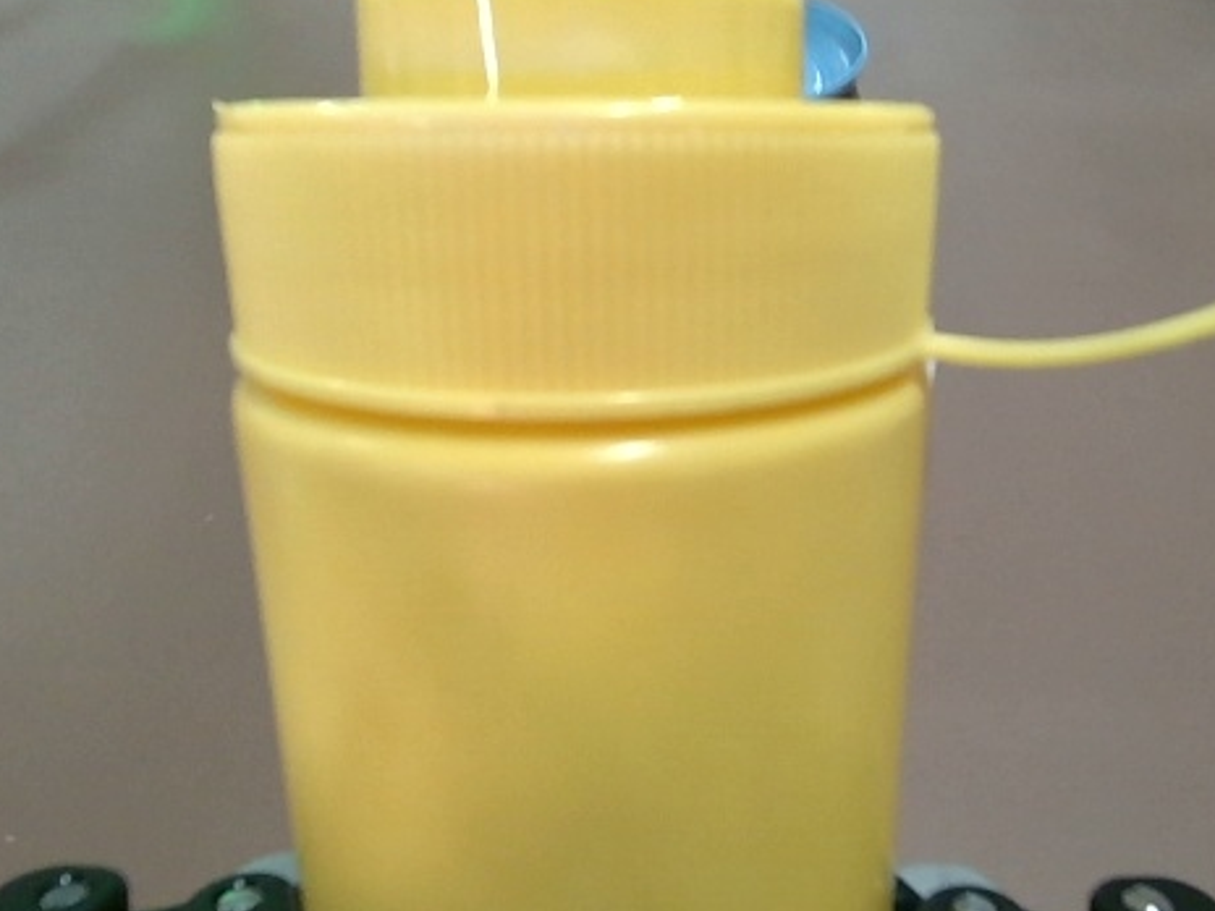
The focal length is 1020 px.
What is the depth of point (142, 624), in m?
0.363
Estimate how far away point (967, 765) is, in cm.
31.8
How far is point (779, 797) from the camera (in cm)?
7.8
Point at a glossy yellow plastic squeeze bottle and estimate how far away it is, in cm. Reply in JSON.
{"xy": [580, 291], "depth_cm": 6.3}
